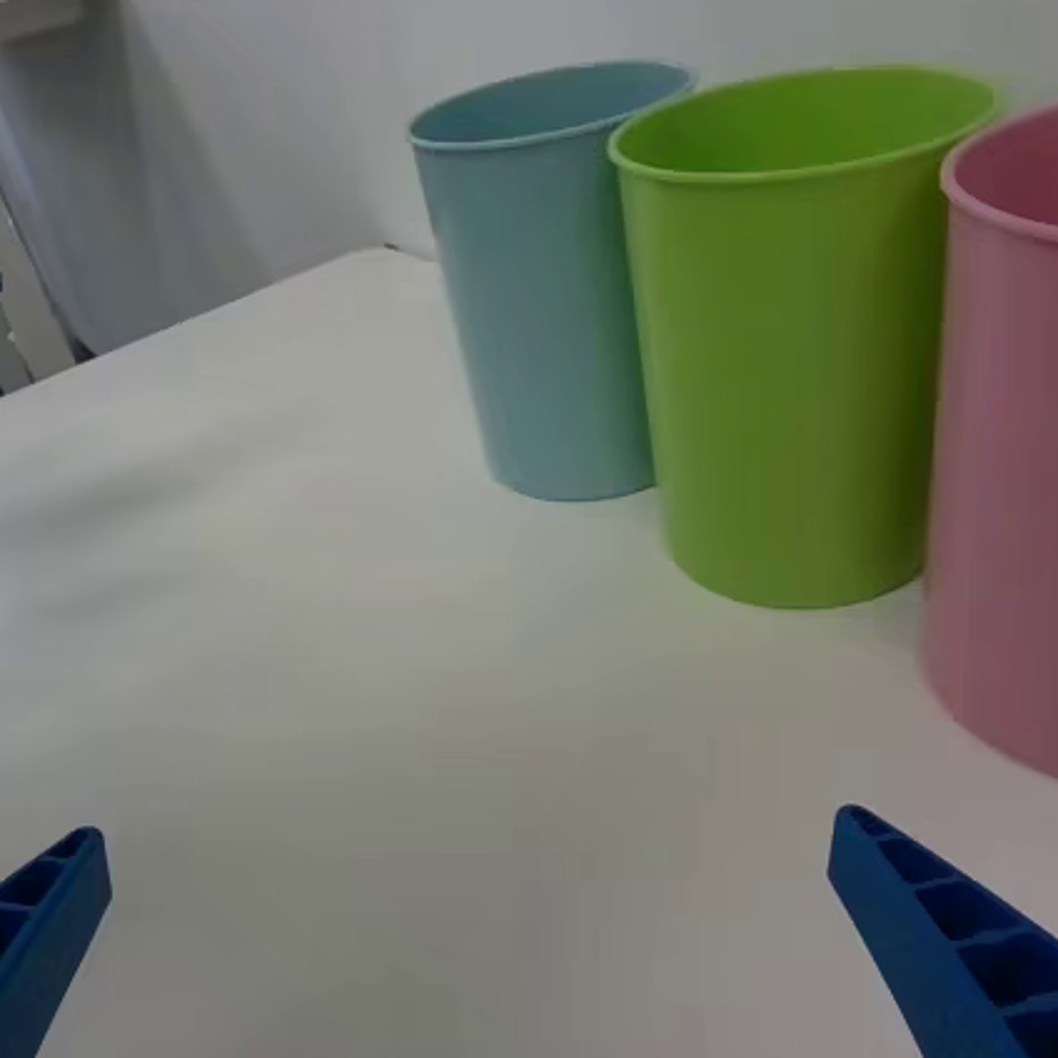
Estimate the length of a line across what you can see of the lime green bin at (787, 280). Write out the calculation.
Actual span ≈ 26.8 cm
Edges: (802, 73), (802, 605)
Apparent span = 605 − 73 = 532 px
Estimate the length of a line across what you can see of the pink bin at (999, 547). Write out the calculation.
Actual span ≈ 24.6 cm
Edges: (998, 123), (998, 747)
Apparent span = 747 − 123 = 624 px
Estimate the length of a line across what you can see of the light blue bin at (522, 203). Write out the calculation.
Actual span ≈ 26.4 cm
Edges: (551, 71), (551, 497)
Apparent span = 497 − 71 = 426 px
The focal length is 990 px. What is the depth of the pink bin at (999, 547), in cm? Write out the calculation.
Distance = focal length × actual span ÷ apparent span = 990 × 24.6 ÷ 624 = 39.0 cm
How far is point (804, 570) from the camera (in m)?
0.489
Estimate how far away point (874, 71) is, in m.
0.471
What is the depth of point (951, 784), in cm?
40.1
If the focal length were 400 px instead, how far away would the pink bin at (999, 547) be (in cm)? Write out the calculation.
Distance = focal length × actual span ÷ apparent span = 400 × 24.6 ÷ 624 = 15.8 cm
